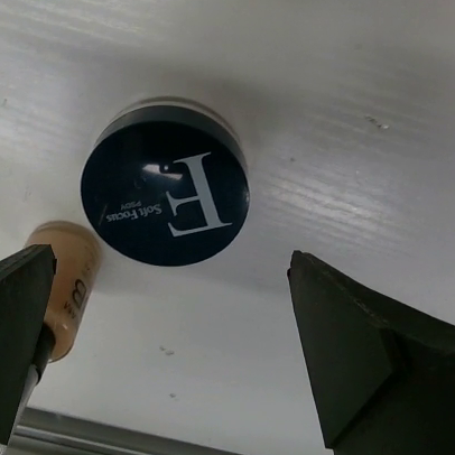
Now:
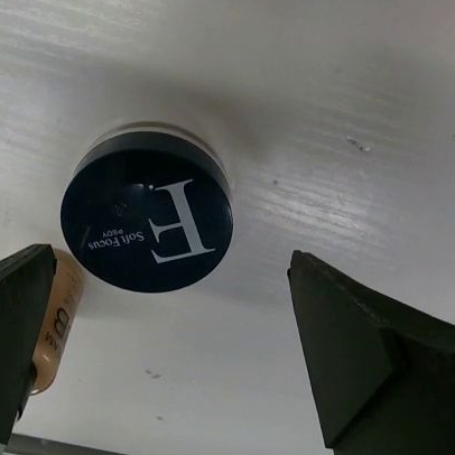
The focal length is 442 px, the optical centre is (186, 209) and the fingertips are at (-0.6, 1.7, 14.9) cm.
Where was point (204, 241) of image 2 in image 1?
[221, 215]
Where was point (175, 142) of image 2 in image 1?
[194, 116]
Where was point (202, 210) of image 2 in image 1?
[219, 183]
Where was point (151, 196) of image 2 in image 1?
[169, 169]
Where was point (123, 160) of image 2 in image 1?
[141, 136]
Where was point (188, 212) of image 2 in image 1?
[206, 185]
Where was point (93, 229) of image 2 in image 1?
[112, 201]
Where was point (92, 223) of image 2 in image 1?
[111, 195]
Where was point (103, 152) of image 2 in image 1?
[123, 125]
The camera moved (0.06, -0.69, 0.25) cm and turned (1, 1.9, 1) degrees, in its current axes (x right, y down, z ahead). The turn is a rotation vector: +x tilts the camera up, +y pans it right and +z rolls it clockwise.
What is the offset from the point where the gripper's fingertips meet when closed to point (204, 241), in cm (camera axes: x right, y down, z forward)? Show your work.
Match in image 1: (221, 215)
Lens distortion: small
Without the rotation = (221, 215) rotated by (-1, -1.9, -1) degrees = (206, 222)
Shift in y = 222 - 241 = -19 px
Pixels from centre = 222 - 209 = 13 px
Depth = (focal length · move down - pixels from centre · move ahead) / shift = (442 · (-0.69) - 13 · 0.25) / (-19) = (-304.98 - 3.25) / (-19) = -308.23 / (-19) = 16.2 cm
Right of the camera = (x - centre x) · depth / focal length = (204 - 186) · 16.2 / 442 = 0.7 cm
Down from the camera = (y - centre y) · depth / focal length = (241 - 209) · 16.2 / 442 = 1.2 cm
Offset = (right, down, depth) - fingertips = (0.7, 1.2, 16.2) - (-0.6, 1.7, 14.9) = (1.3, -0.5, 1.3) cm
If I closed now, would that point be between the fingertips? maybe
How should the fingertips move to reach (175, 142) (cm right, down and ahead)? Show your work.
Match in image 1: (194, 116)
Lens distortion: small
Without the rotation = (194, 116) rotated by (-1, -1.9, -1) degrees = (178, 124)
Shift in y = 124 - 142 = -18 px
Pixels from centre = 124 - 209 = -85 px
Depth = (focal length · move down - pixels from centre · move ahead) / shift = (442 · (-0.69) - (-85) · 0.25) / (-18) = (-304.98 - (-21.25)) / (-18) = -283.73 / (-18) = 15.8 cm
Right of the camera = (x - centre x) · depth / focal length = (175 - 186) · 15.8 / 442 = -0.4 cm
Down from the camera = (y - centre y) · depth / focal length = (142 - 209) · 15.8 / 442 = -2.4 cm
Offset = (right, down, depth) - fingertips = (-0.4, -2.4, 15.8) - (-0.6, 1.7, 14.9) = (0.2, -4.1, 0.9) cm
If I closed now, would that point be between the fingertips? no
